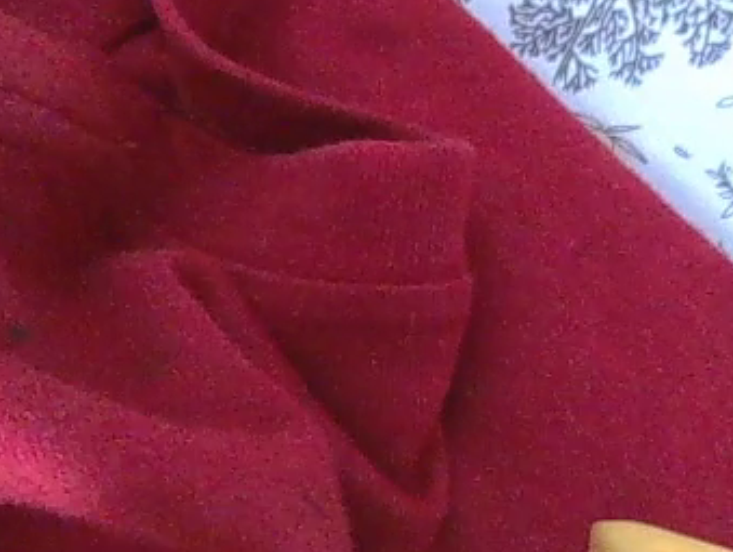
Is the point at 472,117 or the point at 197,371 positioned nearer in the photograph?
the point at 197,371

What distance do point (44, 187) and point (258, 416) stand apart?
2.09 inches

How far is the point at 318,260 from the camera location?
13.6cm

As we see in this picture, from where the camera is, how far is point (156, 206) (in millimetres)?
144

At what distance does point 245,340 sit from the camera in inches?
4.98

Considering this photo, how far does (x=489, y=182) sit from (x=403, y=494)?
54 mm

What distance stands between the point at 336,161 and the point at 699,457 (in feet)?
0.26

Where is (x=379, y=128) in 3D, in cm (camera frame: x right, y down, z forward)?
(0.2, -2.5, 14.3)

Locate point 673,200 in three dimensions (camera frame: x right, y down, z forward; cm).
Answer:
(6.2, -1.5, 16.4)

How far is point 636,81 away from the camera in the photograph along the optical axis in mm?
166

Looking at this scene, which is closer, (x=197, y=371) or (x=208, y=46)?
(x=197, y=371)

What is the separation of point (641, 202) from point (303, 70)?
0.06 m

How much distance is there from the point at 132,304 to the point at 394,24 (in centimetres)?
6.9

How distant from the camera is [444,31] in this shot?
0.15 meters

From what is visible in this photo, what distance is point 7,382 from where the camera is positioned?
91 mm

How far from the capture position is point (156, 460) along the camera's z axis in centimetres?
8.6

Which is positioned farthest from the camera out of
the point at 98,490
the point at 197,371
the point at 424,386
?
the point at 424,386

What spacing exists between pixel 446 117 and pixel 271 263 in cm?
4.1

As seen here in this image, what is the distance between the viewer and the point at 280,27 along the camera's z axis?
152mm

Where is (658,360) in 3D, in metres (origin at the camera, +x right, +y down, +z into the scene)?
(0.050, 0.014, 0.141)

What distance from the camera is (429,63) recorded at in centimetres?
15.1

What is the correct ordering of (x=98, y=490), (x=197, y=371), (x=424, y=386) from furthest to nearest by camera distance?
(x=424, y=386), (x=197, y=371), (x=98, y=490)
